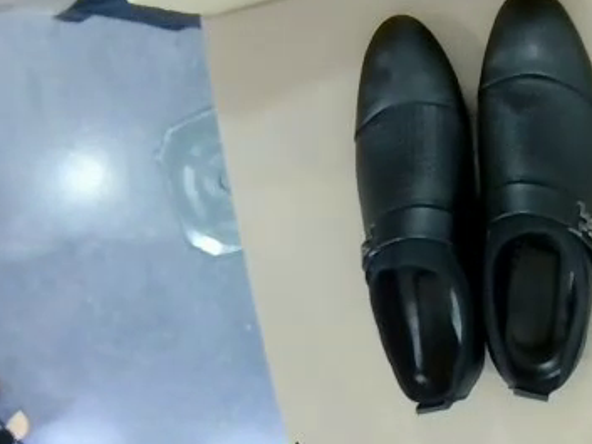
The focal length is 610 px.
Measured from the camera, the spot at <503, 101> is 37.5 cm away.
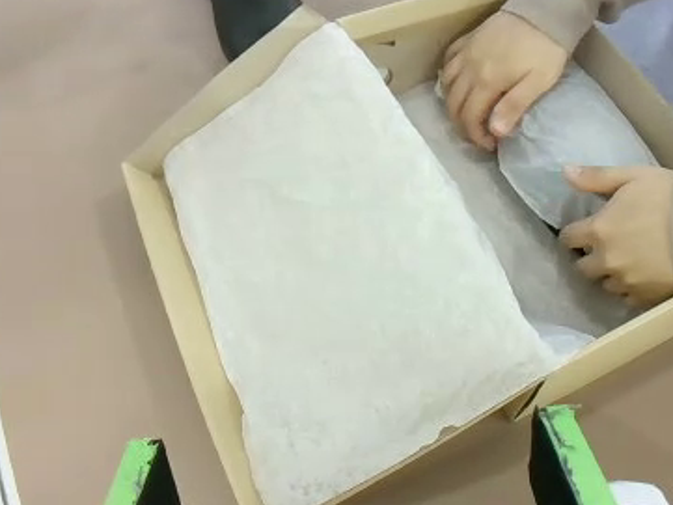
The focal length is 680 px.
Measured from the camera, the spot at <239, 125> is 55.4 cm away.
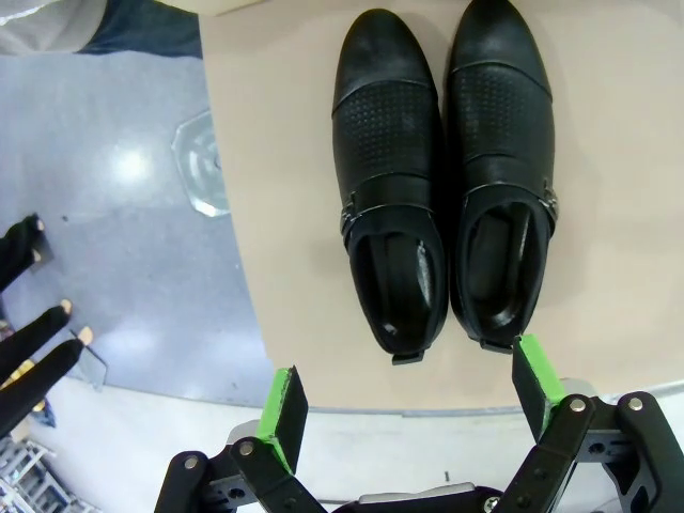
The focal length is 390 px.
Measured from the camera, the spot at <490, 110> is 24.3 cm away.
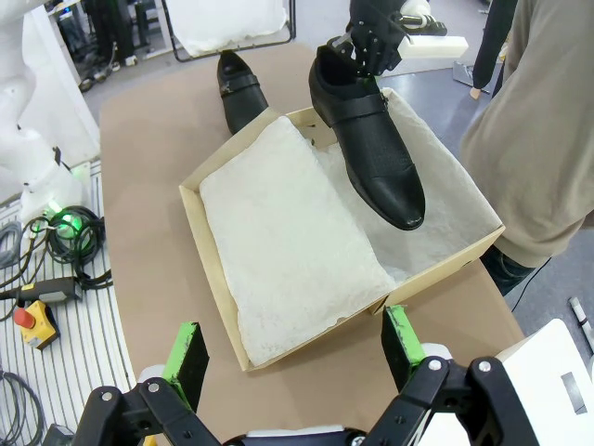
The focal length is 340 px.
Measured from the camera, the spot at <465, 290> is 50.1 cm away.
